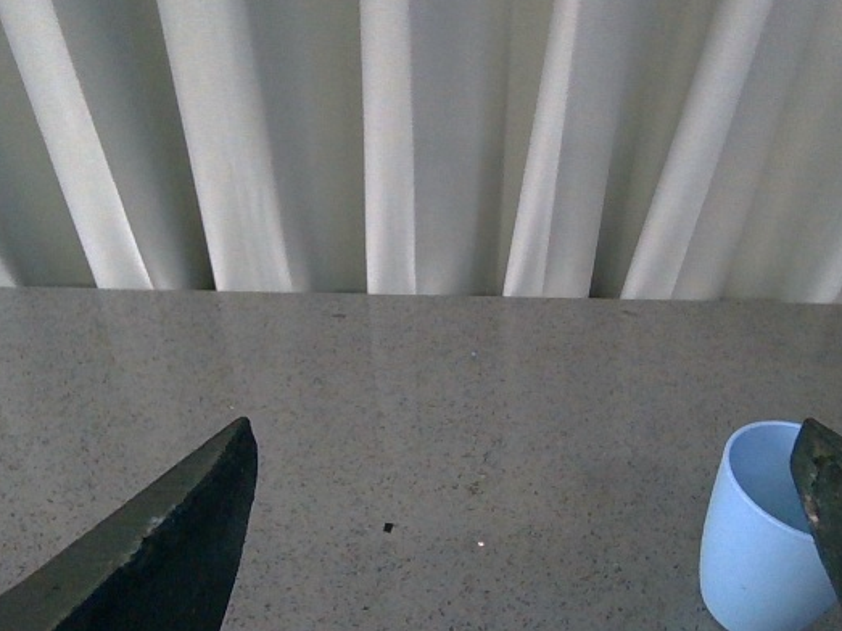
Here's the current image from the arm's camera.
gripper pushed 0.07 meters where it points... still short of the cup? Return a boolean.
true
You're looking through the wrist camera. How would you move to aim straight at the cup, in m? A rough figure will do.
0.14 right, then 0.20 down
